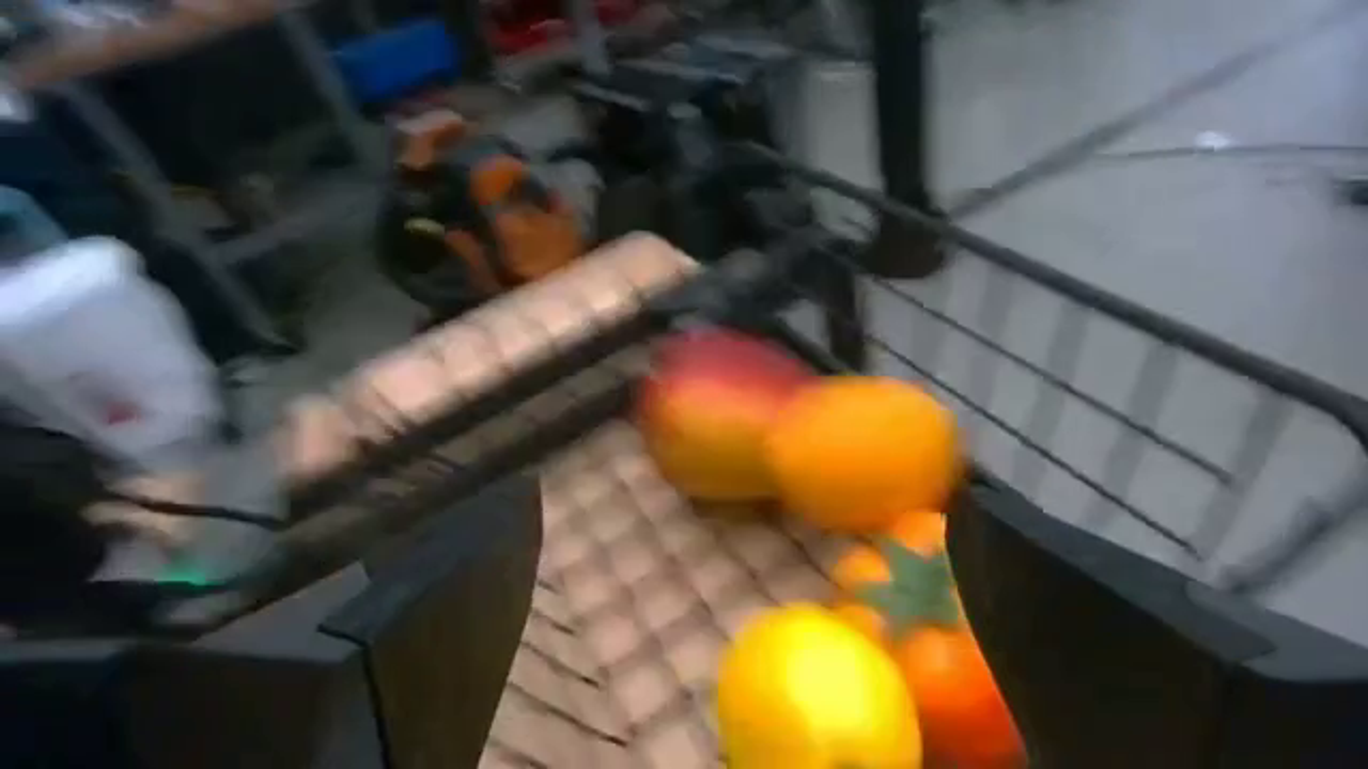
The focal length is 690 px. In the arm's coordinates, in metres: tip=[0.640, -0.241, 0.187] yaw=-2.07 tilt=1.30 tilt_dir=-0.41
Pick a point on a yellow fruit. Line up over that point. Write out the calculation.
Yellow fruit: at (813, 684)
Going straight down, the gripper lands at: (834, 740)
Error right in the image ≈ -0.002 m
Error up in the image ≈ 0.012 m
Image right, in the arm's axes = (cos(yaw), sin(yaw)) = (cos(-2.07), sin(-2.07)) = (-0.479, -0.878)
Image up, in the arm's axes = (-sin(yaw), cos(yaw)) = (0.878, -0.479)
Move = error right × image right + error up × image up = -0.002 × (-0.479, -0.878) + 0.012 × (0.878, -0.479) = (0.011, -0.004) m
New position = tip + move = (0.640, -0.241) + (0.011, -0.004) = (0.651, -0.245) m
Distance to move = √(0.011² + (-0.004)²) = 0.012 m
Lined up before moving (within 0.02 m)? 0.012 < 0.02, so yes
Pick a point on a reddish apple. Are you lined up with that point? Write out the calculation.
Reddish apple: at (717, 406)
Going straight down, the gripper lands at: (834, 740)
Error right in the image ≈ -0.028 m
Error up in the image ≈ 0.151 m
Image right, in the arm's axes = (cos(yaw), sin(yaw)) = (cos(-2.07), sin(-2.07)) = (-0.479, -0.878)
Image up, in the arm's axes = (-sin(yaw), cos(yaw)) = (0.878, -0.479)
Move = error right × image right + error up × image up = -0.028 × (-0.479, -0.878) + 0.151 × (0.878, -0.479) = (0.146, -0.048) m
New position = tip + move = (0.640, -0.241) + (0.146, -0.048) = (0.786, -0.289) m
Distance to move = √(0.146² + (-0.048)²) = 0.154 m
Lined up (within 0.02 m)? 0.154 ≥ 0.02, so no
